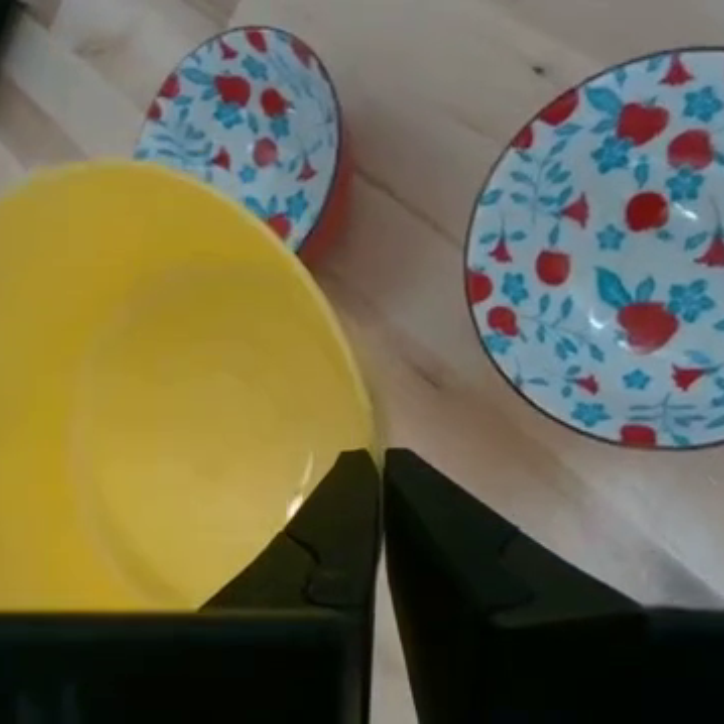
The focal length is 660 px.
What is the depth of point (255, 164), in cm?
33.6
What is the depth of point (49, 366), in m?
0.163
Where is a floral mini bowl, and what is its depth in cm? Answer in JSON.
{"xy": [692, 238], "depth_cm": 22.9}
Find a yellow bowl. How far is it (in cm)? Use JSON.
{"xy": [128, 359], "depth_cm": 16.1}
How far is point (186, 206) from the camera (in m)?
0.130
